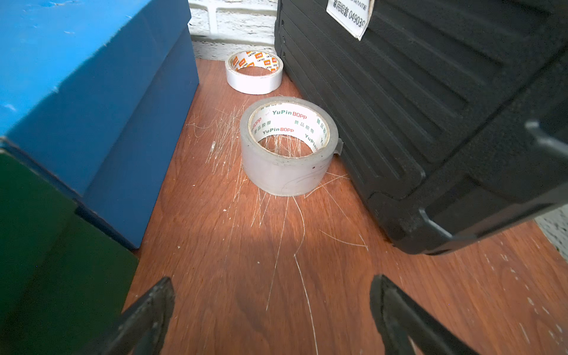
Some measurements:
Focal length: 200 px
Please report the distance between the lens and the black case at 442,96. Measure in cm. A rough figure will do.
~11cm
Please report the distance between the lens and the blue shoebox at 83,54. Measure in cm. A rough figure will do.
~10cm
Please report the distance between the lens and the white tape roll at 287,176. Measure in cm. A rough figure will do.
~18cm
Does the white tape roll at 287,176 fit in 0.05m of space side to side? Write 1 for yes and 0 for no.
0
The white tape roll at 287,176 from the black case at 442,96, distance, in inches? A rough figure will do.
~4in
